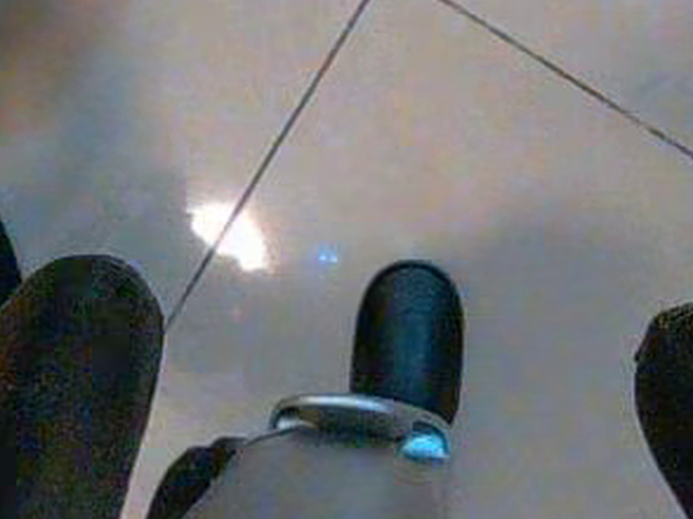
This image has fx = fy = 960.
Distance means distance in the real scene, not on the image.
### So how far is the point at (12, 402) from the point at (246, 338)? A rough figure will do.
59 centimetres

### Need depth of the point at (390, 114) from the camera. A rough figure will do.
61 centimetres

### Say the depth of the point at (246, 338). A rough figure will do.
66 centimetres

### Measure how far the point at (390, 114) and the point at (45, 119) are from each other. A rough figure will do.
22 centimetres

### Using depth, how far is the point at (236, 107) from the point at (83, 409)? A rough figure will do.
55 centimetres

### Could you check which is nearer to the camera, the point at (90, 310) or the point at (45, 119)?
the point at (90, 310)

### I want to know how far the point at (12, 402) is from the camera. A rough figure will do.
7 centimetres

